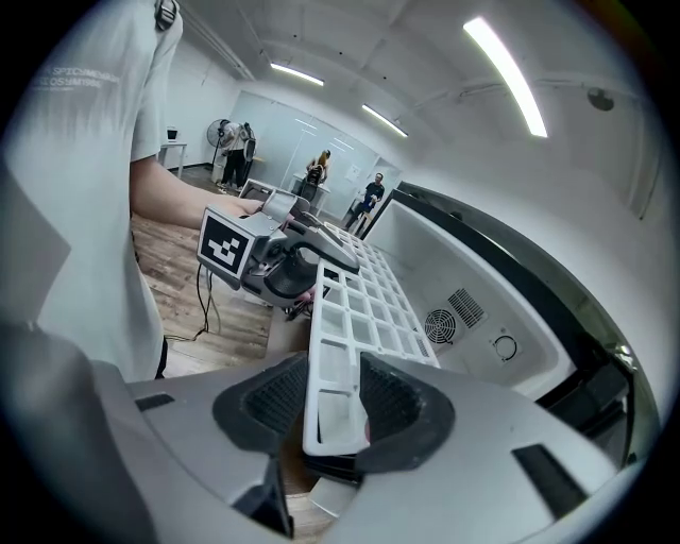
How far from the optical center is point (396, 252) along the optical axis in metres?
0.40

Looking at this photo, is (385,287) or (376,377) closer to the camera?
(376,377)

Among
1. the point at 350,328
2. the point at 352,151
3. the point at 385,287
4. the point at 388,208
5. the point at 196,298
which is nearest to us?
the point at 350,328

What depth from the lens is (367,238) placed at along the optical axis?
14.57 inches

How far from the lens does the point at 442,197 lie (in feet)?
10.19

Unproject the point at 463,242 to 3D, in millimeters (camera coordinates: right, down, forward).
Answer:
(147, -36, 157)

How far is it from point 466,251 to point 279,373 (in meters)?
0.21

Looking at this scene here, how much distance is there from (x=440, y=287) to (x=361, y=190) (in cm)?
484.9

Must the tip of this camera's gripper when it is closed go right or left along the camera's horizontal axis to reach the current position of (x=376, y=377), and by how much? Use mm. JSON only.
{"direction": "right", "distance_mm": 31}

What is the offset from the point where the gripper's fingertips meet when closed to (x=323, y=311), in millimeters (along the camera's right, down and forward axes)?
(-5, -22, 20)

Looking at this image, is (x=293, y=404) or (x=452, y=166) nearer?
(x=293, y=404)

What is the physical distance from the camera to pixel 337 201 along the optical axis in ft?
14.93

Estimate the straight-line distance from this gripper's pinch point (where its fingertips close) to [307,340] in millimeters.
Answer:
428

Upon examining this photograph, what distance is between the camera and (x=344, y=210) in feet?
15.57

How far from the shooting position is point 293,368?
0.288ft

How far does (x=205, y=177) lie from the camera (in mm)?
2571

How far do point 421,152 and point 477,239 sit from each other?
542.8cm

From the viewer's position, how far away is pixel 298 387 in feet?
0.29

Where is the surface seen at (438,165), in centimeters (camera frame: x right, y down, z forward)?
(244.8, -264.8, 308.1)

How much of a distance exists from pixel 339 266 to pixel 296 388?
144mm

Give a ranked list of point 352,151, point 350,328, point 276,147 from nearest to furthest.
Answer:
1. point 350,328
2. point 276,147
3. point 352,151

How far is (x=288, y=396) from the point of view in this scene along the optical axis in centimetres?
8.0

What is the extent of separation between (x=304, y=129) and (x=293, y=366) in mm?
4974

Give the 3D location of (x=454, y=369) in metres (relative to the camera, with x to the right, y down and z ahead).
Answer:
(0.249, 0.205, 0.268)

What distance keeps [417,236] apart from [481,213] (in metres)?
3.12

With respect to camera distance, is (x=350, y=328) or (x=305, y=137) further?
(x=305, y=137)

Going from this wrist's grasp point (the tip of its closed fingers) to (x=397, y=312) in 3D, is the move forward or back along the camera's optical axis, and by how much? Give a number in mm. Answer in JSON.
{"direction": "forward", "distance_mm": 55}
